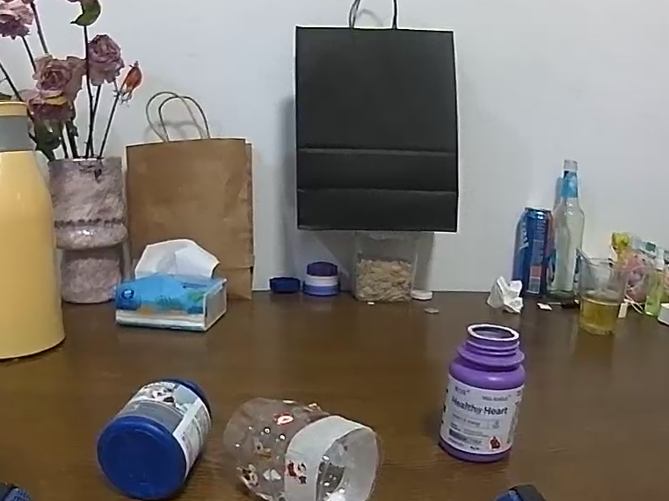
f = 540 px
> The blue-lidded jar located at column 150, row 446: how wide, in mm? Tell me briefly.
Around 59 mm across.
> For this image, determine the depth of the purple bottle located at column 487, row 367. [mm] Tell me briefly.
Around 375 mm.
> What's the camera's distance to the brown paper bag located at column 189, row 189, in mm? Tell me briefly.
Depth: 850 mm.
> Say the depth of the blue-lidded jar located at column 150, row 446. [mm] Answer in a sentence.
It's 333 mm away.
